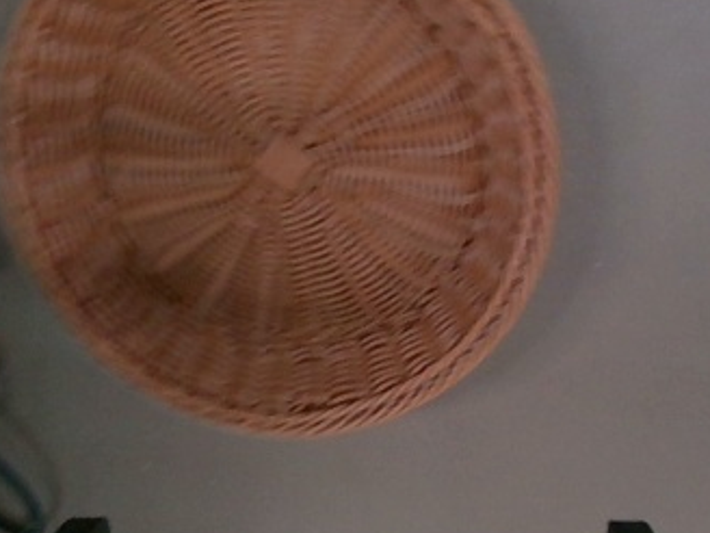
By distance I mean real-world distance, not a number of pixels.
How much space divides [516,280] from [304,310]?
5.26 inches

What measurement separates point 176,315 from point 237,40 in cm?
16.2

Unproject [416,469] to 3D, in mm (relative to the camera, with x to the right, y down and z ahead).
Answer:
(40, 128, 530)

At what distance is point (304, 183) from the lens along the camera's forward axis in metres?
0.473

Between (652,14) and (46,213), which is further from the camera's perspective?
(46,213)

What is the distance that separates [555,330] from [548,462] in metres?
0.088

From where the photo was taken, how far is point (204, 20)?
0.457 m

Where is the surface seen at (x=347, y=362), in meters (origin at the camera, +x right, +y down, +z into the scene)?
(-0.004, 0.055, 0.481)

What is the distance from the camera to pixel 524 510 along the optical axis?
52.7 cm

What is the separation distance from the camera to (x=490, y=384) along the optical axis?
0.504 metres

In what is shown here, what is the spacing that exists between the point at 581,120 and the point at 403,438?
0.729 ft

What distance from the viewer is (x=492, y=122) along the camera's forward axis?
42.5 cm

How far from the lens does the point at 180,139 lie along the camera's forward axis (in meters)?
0.480

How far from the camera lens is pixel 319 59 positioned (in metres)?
0.451

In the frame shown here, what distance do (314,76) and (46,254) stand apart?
176mm

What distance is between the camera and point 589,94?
1.456 feet

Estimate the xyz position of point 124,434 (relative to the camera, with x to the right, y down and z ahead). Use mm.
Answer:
(-147, 108, 554)

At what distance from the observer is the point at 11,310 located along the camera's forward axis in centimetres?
53.9

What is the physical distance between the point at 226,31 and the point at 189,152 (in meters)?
0.071

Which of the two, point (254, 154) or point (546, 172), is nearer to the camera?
point (546, 172)

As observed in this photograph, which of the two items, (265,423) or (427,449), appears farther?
(427,449)

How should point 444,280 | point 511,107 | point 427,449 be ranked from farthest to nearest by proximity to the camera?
1. point 427,449
2. point 444,280
3. point 511,107

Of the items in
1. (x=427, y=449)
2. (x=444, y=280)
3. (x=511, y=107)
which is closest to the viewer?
(x=511, y=107)
